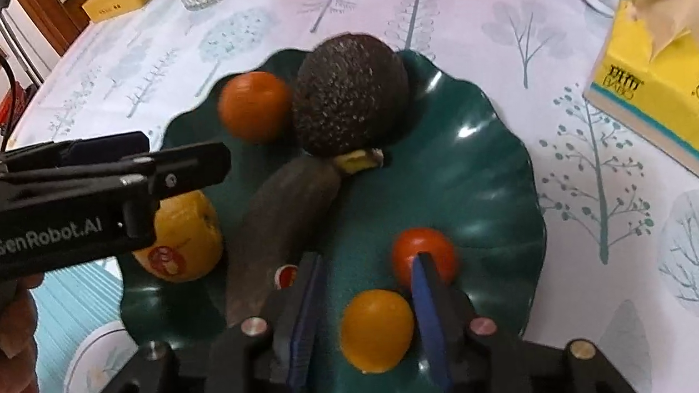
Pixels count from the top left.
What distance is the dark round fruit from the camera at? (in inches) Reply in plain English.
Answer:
Looks like 6.5 inches.
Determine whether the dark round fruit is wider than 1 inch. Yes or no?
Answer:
yes
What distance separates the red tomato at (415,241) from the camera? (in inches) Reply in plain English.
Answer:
Approximately 5.7 inches.
